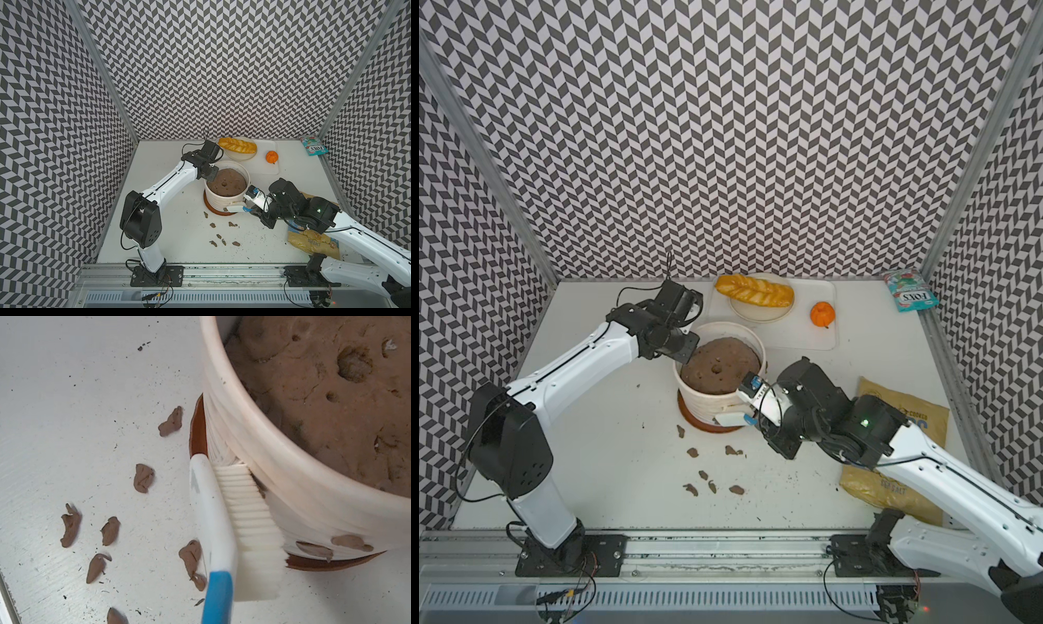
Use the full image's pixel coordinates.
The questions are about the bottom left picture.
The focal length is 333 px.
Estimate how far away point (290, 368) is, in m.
0.189
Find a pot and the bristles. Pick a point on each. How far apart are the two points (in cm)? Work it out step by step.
Pot: pixel (333, 506), depth ≈ 13.0 cm
Bristles: pixel (251, 528), depth ≈ 12.4 cm
Difference in the image plane ≈ 3.4 cm
Depth difference = 13.0 - 12.4 = 0.6 cm
Straight-line distance = √(difference in the image plane² + depth difference²) = √(3.4² + 0.6²) = 3.5 cm
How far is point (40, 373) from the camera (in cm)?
34.2
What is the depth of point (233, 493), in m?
0.138
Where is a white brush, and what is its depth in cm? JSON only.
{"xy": [215, 522], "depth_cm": 12.1}
